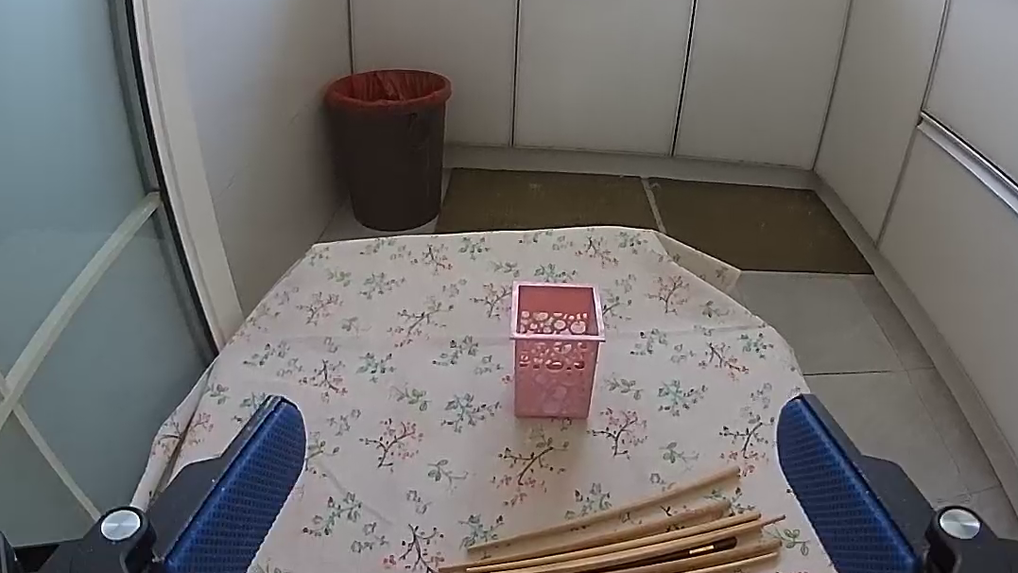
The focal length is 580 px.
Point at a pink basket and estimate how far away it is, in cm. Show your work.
Pixel: (546, 375)
Edges: (553, 417), (558, 284)
Apparent size = sqrt((558 - 553)**2 + (417 - 284)**2) = 133 px
Real size ~ 12.0 cm
Depth = focal length * real size / apparent size = 580 * 12.0 / 133 = 52.3 cm
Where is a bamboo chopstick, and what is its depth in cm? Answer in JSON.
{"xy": [725, 474], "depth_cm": 45.8}
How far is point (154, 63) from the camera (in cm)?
40.7
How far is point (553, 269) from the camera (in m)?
0.695
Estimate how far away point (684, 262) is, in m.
0.802
